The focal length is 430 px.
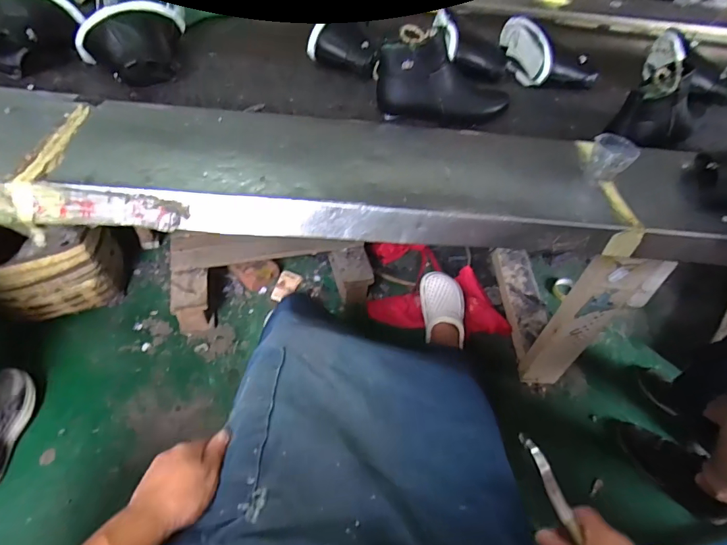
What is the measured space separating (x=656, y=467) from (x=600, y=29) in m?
1.202

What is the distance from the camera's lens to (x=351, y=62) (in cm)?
91.5

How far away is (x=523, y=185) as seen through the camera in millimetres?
682

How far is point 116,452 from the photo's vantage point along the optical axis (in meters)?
1.036

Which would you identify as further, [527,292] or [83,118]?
[527,292]

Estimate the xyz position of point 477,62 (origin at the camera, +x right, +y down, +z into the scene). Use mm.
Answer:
(244, -449, 929)

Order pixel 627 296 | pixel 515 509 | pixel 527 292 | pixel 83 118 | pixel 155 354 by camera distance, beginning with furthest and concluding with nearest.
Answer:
pixel 527 292 > pixel 155 354 > pixel 627 296 > pixel 83 118 > pixel 515 509

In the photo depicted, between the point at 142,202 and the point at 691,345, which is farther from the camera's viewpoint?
the point at 691,345

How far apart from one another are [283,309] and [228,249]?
649mm

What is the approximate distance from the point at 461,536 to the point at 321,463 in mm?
162

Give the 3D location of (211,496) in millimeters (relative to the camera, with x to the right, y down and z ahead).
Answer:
(-159, 234, 454)

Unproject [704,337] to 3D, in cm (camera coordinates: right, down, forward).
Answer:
(112.9, 21.7, 144.0)

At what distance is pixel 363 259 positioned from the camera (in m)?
1.365

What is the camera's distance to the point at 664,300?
5.090 feet

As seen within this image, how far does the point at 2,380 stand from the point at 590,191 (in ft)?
4.324

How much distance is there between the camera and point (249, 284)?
1366 mm

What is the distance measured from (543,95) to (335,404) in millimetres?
810

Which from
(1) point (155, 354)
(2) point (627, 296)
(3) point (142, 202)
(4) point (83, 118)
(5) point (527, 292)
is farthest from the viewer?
(5) point (527, 292)

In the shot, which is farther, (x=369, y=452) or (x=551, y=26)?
(x=551, y=26)

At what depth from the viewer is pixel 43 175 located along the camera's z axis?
59.2cm

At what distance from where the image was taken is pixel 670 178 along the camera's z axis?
2.503 ft

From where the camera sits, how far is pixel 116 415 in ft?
3.572

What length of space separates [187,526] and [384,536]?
7.69 inches
